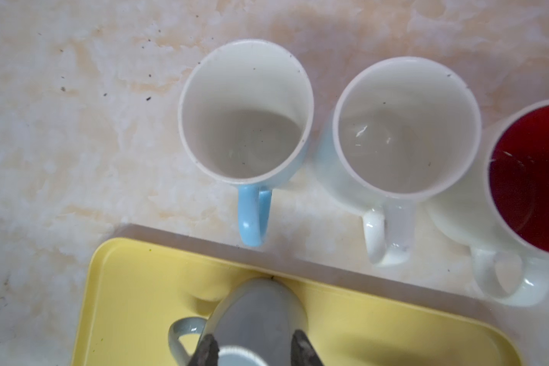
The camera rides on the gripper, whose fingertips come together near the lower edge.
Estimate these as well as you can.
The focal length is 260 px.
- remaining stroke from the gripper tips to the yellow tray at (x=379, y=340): 3.3 in.
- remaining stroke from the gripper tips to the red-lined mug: 4.4 in.
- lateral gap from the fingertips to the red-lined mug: 8.4 in right.
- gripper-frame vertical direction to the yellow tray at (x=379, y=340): Down.
